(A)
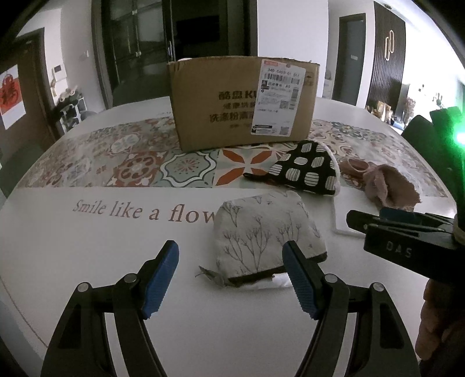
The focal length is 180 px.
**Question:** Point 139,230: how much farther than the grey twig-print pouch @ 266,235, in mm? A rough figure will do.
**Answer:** 29

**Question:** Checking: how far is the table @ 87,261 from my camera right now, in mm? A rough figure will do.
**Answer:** 150

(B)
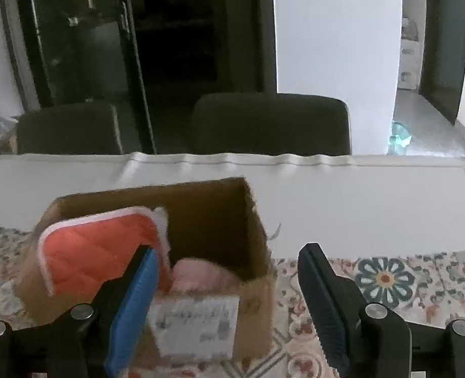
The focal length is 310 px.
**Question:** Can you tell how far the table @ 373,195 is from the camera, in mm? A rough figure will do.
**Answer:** 539

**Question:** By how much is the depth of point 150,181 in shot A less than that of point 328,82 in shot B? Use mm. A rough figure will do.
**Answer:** 1116

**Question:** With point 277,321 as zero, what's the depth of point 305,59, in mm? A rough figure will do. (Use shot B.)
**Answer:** 949

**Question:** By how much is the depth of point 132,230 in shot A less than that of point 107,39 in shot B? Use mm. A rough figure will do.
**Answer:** 1289

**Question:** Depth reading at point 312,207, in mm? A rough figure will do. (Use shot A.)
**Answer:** 199

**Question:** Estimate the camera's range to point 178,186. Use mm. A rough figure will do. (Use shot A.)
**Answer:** 234

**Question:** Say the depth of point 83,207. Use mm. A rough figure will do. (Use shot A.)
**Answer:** 211

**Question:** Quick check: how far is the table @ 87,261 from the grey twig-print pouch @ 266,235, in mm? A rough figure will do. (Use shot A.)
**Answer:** 204

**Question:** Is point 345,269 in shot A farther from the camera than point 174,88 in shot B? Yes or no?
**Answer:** No.

